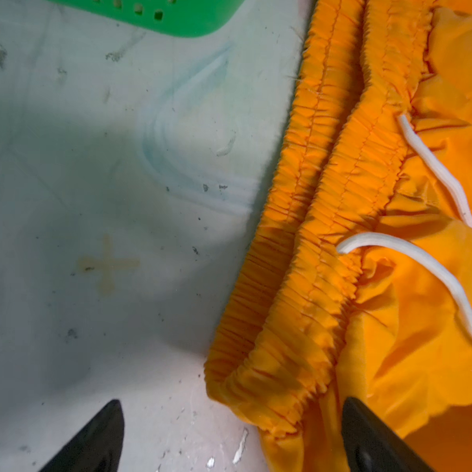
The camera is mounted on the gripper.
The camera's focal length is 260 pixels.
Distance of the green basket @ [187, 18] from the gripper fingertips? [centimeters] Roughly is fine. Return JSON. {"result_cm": 15}
